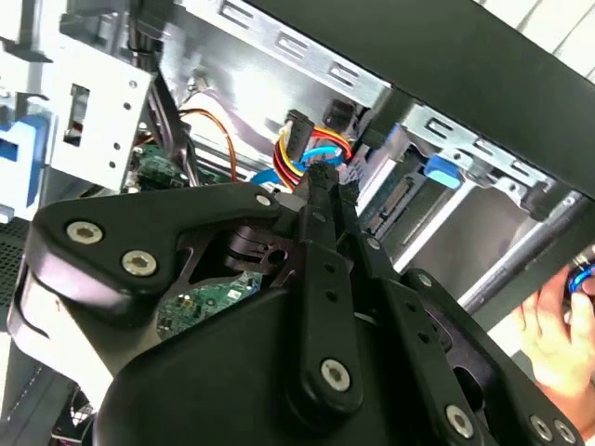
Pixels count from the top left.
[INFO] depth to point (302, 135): 19 centimeters
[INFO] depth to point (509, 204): 23 centimeters
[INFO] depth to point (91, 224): 7 centimeters
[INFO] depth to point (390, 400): 7 centimeters
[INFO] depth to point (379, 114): 15 centimeters
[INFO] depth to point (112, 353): 6 centimeters
